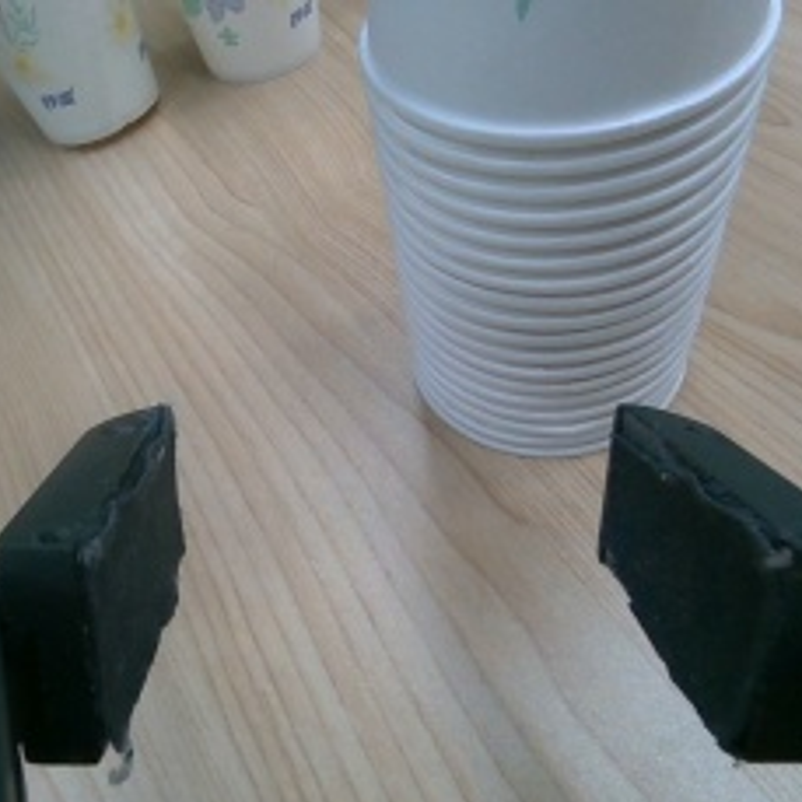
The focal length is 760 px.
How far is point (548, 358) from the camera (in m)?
0.162
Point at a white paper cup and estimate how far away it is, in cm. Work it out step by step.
Location: (257, 36)
Opposite edges: (197, 42), (316, 42)
Size in pixels = 316 - 197 = 119 px
Actual size: about 4.9 cm
Distance = focal length * actual size / size in pixels = 760 * 4.9 / 119 = 31.3 cm
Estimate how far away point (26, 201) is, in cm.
30.6
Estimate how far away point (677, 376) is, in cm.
18.6
